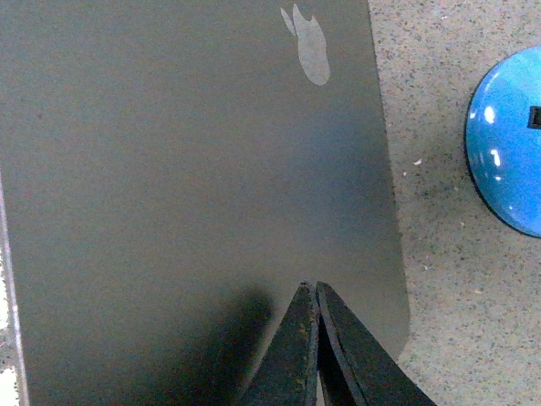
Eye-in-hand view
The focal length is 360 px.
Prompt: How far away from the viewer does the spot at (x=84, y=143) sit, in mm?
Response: 68mm

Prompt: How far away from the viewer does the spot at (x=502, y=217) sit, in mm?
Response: 254mm

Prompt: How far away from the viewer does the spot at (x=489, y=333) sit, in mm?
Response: 251mm

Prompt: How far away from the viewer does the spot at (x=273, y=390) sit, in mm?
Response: 61mm

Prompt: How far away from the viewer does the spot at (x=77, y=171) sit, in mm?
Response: 67mm

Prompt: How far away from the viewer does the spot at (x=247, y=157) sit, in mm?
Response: 102mm

